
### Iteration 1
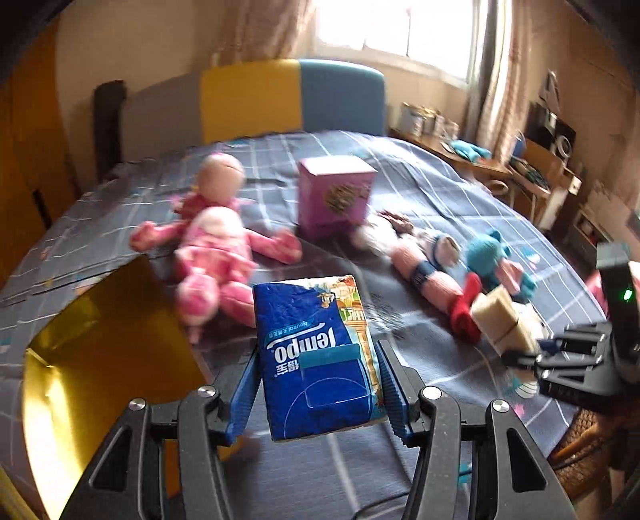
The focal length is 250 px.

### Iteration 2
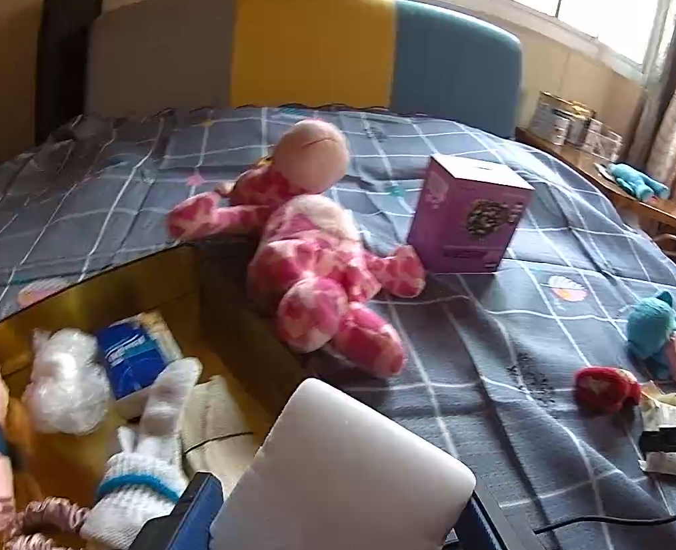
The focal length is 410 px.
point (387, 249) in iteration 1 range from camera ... 34.5 centimetres
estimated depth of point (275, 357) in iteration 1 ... 9.7 centimetres
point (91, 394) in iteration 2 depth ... 21.3 centimetres
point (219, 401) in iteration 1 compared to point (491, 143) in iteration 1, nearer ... point (219, 401) in iteration 1
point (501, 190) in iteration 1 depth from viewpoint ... 90.3 centimetres
